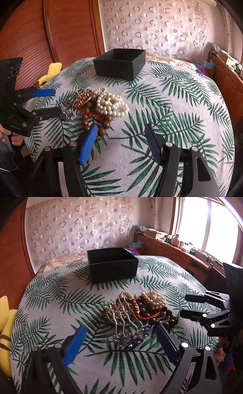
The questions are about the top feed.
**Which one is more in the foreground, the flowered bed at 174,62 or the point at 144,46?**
The flowered bed at 174,62 is closer to the camera.

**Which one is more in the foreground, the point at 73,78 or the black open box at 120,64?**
The black open box at 120,64 is closer to the camera.

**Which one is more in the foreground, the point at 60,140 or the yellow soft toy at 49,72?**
The point at 60,140 is closer to the camera.

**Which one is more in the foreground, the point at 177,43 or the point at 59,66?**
The point at 59,66 is closer to the camera.

